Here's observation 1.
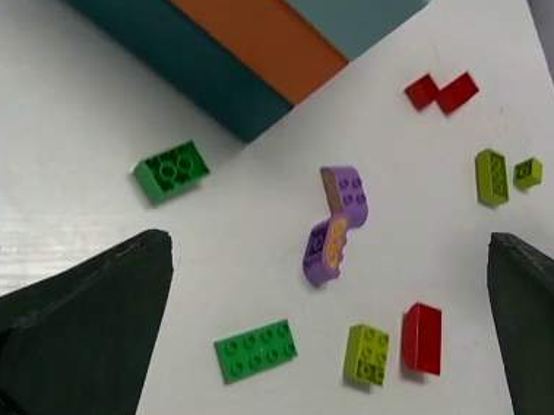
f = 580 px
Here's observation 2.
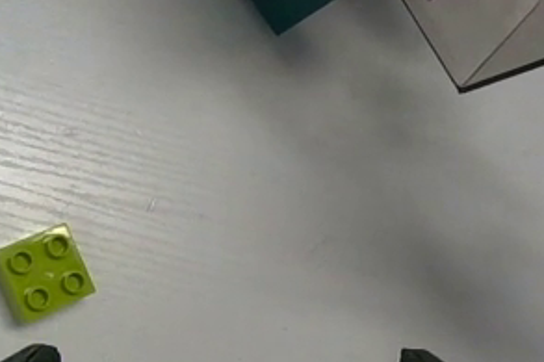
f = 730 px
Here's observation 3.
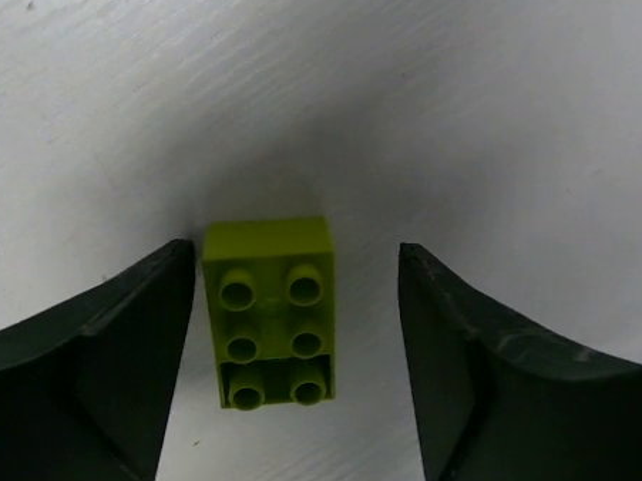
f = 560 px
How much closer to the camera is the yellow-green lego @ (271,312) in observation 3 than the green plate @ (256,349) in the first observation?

309mm.

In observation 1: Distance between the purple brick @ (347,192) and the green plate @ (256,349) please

171mm.

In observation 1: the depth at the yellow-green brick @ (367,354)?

492mm.

